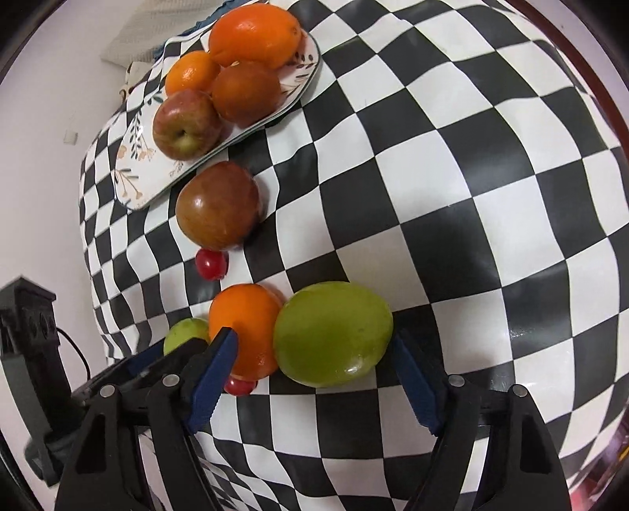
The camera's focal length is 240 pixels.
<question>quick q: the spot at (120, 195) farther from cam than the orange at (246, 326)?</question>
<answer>yes</answer>
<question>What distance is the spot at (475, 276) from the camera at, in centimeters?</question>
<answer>8.9 cm from the camera.</answer>
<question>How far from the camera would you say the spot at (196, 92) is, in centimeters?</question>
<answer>Roughly 14.2 cm from the viewpoint.</answer>
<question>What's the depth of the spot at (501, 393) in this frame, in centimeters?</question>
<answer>It's 6.1 cm away.</answer>
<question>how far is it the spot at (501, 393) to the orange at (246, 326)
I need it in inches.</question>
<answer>Just about 5.0 in.</answer>
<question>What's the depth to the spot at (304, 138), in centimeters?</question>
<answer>I'd estimate 15.5 cm.</answer>
